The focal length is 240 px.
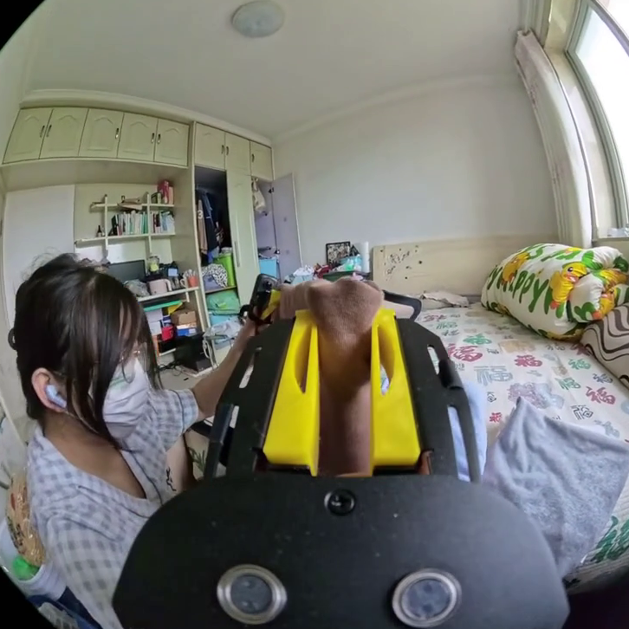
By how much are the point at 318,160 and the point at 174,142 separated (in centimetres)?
178.9

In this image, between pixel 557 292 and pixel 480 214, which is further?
pixel 480 214

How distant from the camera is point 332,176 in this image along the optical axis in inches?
107.32

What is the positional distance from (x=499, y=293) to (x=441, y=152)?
162.5 cm

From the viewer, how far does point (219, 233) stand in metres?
2.891

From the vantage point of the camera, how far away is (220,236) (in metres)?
2.920

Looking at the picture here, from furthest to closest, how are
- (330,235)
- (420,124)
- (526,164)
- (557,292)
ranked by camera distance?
(330,235) → (420,124) → (526,164) → (557,292)

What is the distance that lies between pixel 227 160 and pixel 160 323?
6.926 ft

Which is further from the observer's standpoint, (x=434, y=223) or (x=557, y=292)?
(x=434, y=223)

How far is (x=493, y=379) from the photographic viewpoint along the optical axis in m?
0.716

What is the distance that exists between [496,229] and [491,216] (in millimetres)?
135

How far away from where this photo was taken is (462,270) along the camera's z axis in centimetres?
207.0

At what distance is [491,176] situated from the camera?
170.8 centimetres

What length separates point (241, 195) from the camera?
9.407ft

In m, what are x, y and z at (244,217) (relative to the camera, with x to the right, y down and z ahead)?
(-0.922, -1.234, 2.950)

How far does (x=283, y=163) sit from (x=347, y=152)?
1.033 meters

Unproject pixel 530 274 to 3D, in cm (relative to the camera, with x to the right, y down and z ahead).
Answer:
(117.6, -22.3, 98.1)

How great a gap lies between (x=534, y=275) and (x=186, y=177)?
10.904 ft

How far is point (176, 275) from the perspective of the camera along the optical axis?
2564 millimetres

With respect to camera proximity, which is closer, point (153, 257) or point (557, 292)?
point (557, 292)

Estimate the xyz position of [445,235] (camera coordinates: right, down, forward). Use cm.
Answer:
(130.4, -80.5, 213.0)

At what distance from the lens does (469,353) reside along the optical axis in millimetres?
979

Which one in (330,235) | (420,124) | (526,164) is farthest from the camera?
(330,235)
